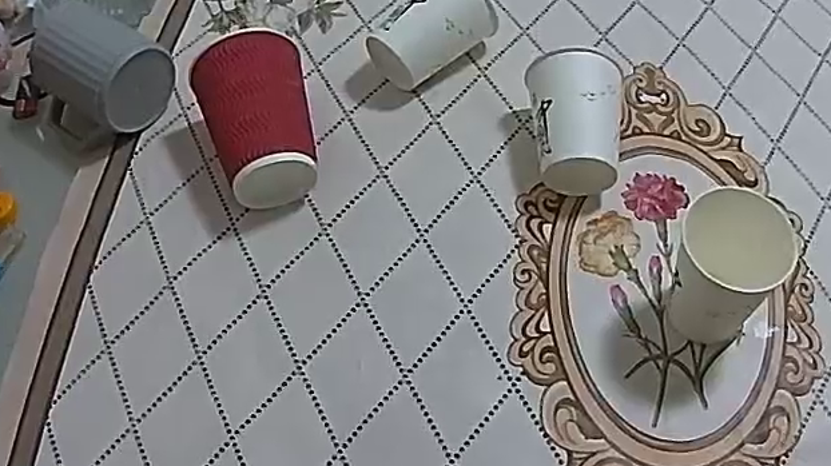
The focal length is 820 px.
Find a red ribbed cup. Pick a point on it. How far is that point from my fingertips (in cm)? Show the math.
Where the fingertips would meet: at (382, 448), depth ≈ 13.1 cm
Red ribbed cup: at (257, 118), depth ≈ 54.7 cm
Ahead = object depth - fingertip depth = 54.7 - 13.1 = 41.6 cm
Right of the fingertips ≈ -8.6 cm
Down from the fingertips ≈ -11.4 cm
Distance = √(ahead² + right² + down²) = √(41.6² + (-8.6)² + (-11.4)²) = 44.0 cm
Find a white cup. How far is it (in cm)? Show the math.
Position in the image: (573, 118)
Edge pixels: (573, 48), (573, 196)
Size in pixels = 196 - 48 = 148 px
Physical size ≈ 10.4 cm
Depth = focal length × physical size / size in pixels = 820 × 10.4 / 148 = 57.6 cm
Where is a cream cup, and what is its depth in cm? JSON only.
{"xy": [727, 262], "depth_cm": 43.4}
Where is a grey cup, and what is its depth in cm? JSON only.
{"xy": [106, 84], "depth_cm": 57.7}
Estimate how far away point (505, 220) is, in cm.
56.3
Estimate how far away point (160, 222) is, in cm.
58.4
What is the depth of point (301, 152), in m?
0.548
